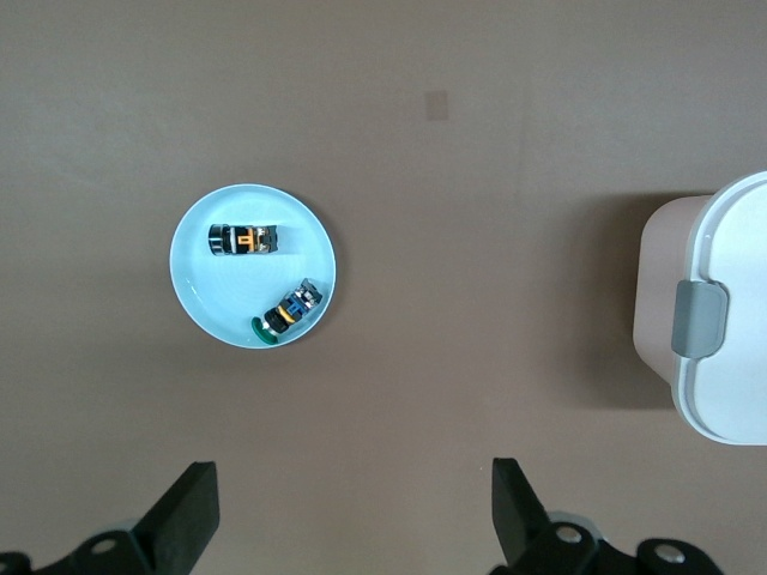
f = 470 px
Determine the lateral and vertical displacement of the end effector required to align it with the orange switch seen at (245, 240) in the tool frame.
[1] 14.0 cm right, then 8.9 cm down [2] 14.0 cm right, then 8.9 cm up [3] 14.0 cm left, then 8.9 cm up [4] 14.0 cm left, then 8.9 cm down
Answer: [3] 14.0 cm left, then 8.9 cm up
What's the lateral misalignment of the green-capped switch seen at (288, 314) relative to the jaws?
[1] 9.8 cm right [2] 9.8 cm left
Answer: [2] 9.8 cm left
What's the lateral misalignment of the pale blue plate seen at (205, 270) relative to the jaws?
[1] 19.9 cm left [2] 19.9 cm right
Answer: [1] 19.9 cm left
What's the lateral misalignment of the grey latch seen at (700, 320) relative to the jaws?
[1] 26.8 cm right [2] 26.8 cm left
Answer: [1] 26.8 cm right
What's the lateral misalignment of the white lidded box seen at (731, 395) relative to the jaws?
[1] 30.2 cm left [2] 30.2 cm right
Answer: [2] 30.2 cm right
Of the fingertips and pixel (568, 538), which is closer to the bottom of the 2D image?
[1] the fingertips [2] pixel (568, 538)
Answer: [2] pixel (568, 538)
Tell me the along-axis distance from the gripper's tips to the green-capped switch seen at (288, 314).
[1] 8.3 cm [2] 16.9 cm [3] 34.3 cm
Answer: [3] 34.3 cm
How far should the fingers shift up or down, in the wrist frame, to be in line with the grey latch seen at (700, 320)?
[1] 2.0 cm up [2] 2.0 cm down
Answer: [1] 2.0 cm up
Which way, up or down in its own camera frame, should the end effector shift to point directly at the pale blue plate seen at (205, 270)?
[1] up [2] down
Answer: [1] up
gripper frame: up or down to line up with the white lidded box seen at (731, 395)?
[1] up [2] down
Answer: [2] down
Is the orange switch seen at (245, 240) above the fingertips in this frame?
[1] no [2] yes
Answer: [2] yes
